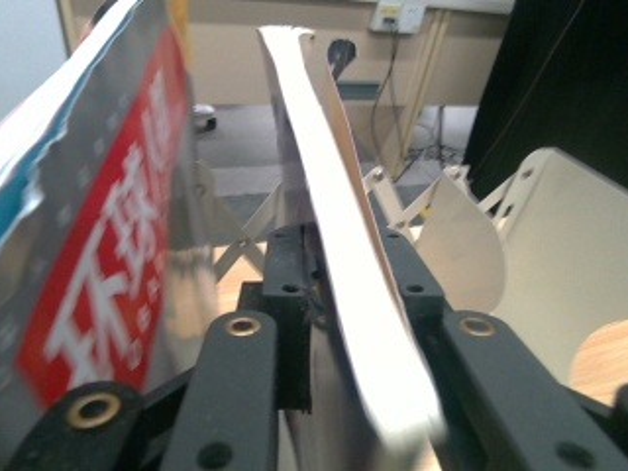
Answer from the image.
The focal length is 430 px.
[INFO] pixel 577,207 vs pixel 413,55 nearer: Pixel 577,207.
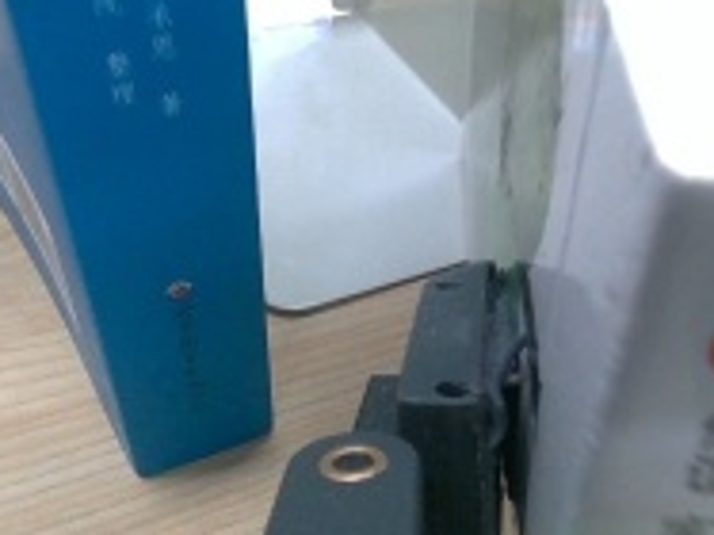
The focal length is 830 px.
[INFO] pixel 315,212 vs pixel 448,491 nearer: Pixel 448,491.
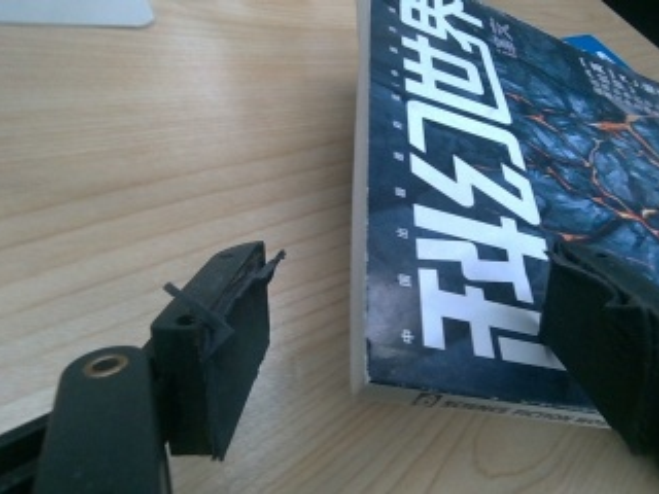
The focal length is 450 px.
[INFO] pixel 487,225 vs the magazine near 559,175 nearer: Pixel 487,225.
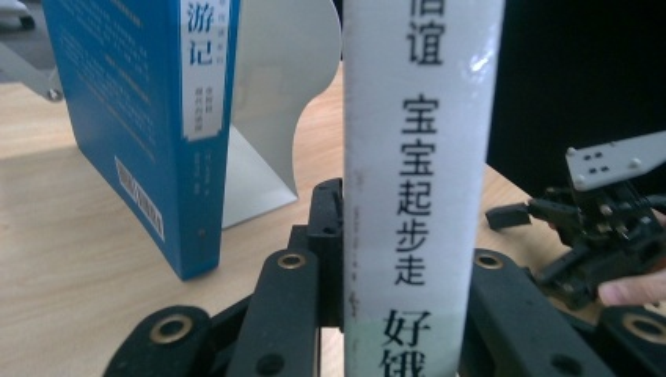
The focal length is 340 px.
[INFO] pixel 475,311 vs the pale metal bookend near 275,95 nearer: Pixel 475,311.
